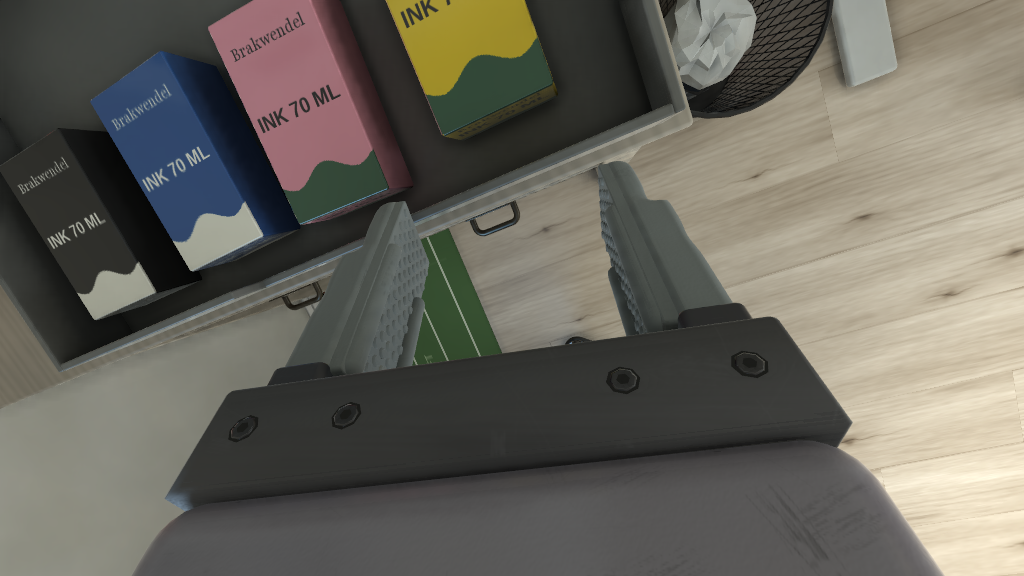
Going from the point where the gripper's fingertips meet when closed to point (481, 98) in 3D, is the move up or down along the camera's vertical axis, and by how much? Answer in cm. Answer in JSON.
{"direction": "up", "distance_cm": 5.1}

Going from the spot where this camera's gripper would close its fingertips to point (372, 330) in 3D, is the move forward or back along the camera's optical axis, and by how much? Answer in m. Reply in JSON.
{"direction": "back", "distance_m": 0.052}

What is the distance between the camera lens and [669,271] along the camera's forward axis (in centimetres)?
9.1

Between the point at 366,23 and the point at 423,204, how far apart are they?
0.09 meters

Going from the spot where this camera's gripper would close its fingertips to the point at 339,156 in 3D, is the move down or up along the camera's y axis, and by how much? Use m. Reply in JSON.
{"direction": "up", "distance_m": 0.032}

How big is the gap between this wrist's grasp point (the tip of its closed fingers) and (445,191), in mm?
71

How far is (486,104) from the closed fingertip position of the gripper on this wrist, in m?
0.05

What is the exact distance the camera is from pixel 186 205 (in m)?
0.20

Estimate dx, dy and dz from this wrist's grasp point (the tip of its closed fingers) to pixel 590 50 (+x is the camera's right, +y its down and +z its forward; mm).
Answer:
(36, -79, 32)

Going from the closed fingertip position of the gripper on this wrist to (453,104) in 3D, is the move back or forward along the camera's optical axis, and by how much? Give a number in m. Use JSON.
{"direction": "forward", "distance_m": 0.019}

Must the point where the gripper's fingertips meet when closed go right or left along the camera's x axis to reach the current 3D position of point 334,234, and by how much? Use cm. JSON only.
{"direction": "left", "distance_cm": 9.5}

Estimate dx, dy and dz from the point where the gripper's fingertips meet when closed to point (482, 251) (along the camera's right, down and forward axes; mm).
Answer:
(-73, -68, 914)

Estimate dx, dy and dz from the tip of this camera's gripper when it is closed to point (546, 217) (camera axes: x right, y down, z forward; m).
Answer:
(0.086, -0.146, 0.864)

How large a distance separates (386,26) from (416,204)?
0.08 metres

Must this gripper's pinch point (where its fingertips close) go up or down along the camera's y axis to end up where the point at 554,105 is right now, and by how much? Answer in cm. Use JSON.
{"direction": "up", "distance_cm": 5.8}

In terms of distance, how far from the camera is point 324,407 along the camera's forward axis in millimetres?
68

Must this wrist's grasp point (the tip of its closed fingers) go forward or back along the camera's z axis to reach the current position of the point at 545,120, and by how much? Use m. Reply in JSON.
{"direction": "forward", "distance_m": 0.043}

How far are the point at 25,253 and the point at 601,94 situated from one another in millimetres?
323

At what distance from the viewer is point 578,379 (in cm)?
6.3

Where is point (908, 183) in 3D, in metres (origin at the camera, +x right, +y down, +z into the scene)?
(0.826, -0.218, 0.870)
